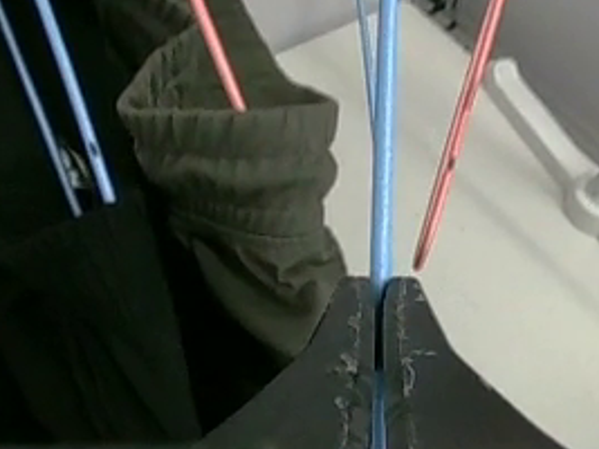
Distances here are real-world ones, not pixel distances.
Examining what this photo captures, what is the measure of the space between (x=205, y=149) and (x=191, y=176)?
1.2 cm

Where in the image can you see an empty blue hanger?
(380,97)

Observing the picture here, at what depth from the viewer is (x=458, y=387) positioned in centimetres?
9.4

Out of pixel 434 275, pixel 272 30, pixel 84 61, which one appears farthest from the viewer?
pixel 272 30

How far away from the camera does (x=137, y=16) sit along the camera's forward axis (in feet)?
1.366

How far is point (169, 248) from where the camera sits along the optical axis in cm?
35.5

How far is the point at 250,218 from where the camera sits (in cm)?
31.6

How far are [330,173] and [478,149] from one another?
0.530 m

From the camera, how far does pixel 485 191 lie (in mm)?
797

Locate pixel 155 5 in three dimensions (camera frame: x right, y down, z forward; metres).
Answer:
(-0.064, -0.098, 0.398)

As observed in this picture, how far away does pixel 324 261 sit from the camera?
0.318 m

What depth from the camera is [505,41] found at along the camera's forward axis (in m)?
0.957

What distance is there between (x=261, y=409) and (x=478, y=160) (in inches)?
29.69

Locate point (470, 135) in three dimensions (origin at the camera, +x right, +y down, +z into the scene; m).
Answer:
(0.166, -0.086, 0.838)

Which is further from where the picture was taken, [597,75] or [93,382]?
[597,75]

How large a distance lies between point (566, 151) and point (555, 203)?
0.054 m

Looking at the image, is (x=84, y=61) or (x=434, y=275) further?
(x=434, y=275)

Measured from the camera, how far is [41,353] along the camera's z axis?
0.414 metres
